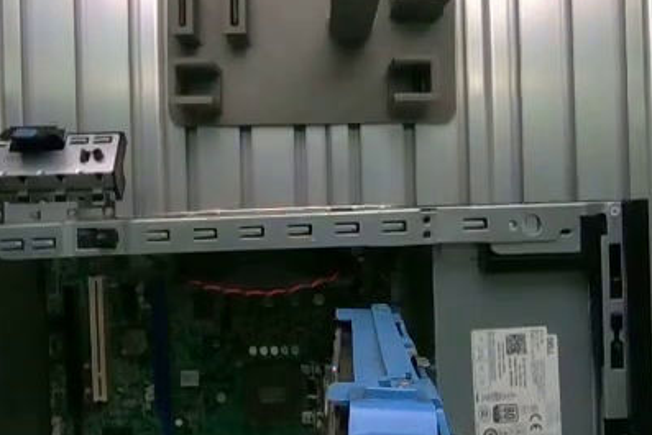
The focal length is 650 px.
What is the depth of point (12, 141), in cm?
34.1
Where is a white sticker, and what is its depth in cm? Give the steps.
Position in the image: (518, 383)
Endpoints: (473, 408), (558, 404)
Size in pixels = sqrt((558 - 473)^2 + (408 - 404)^2) = 85 px
True size ≈ 4.2 cm
Depth = focal length * true size / size in pixels = 650 * 4.2 / 85 = 32.1 cm
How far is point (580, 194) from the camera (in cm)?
47.5
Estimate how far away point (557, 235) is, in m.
0.304
